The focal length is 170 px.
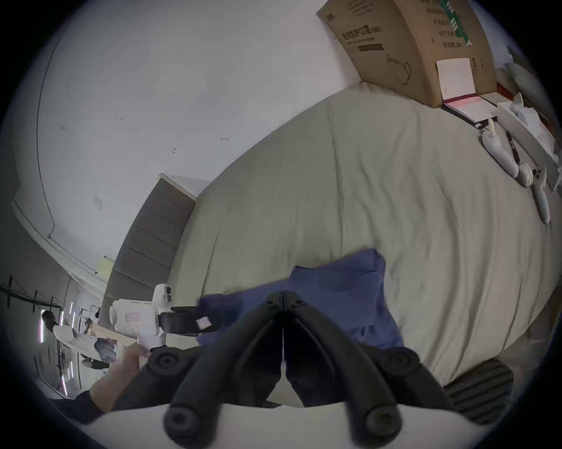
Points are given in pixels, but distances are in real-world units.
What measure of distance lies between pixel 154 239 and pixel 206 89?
3.176 feet

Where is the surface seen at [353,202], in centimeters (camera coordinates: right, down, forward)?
(15.4, -4.8, 33.0)

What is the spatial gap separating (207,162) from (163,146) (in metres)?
0.367

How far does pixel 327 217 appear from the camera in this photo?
35.2cm

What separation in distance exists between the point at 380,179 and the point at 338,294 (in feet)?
0.835

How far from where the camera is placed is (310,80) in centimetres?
68.7

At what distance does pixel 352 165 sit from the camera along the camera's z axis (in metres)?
0.382

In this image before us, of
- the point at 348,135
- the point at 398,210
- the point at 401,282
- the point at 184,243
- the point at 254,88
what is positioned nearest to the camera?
the point at 401,282

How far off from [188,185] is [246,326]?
1.425m

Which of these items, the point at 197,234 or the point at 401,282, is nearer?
the point at 401,282

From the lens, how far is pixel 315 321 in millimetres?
66

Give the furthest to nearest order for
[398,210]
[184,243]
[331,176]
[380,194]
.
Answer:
1. [184,243]
2. [331,176]
3. [380,194]
4. [398,210]

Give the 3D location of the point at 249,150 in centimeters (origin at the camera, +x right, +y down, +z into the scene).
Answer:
(-20.2, -47.7, 99.0)

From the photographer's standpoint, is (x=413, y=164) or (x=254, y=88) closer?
(x=413, y=164)

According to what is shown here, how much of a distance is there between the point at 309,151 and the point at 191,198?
1112 millimetres

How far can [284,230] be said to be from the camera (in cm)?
41.7

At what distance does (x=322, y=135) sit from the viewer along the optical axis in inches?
21.51

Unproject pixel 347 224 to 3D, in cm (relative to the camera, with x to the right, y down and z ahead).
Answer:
(13.2, -0.1, 31.4)

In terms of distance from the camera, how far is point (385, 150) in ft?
1.110

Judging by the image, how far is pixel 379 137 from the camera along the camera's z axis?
0.370m

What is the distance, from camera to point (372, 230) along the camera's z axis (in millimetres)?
275

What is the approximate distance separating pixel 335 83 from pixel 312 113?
282 millimetres

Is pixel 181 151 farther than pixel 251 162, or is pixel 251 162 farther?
pixel 181 151
